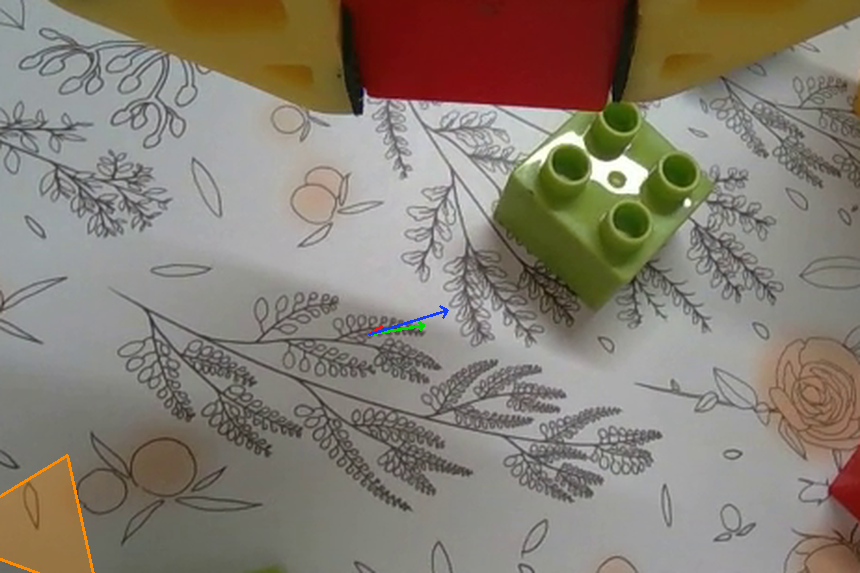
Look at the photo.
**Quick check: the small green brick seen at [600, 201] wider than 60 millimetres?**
no

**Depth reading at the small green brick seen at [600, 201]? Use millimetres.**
143

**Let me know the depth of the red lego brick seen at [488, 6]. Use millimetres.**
77

